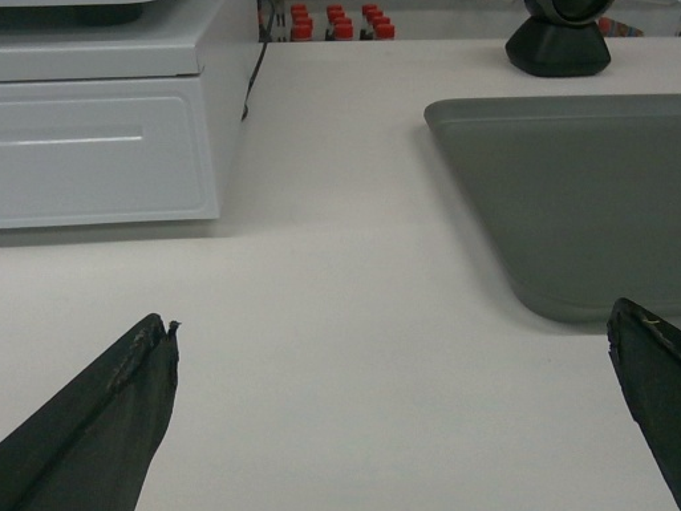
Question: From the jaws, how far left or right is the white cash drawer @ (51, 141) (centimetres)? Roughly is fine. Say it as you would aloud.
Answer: Fifteen centimetres to the left.

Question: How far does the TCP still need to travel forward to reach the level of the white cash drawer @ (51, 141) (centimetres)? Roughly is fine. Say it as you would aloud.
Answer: Seventeen centimetres.

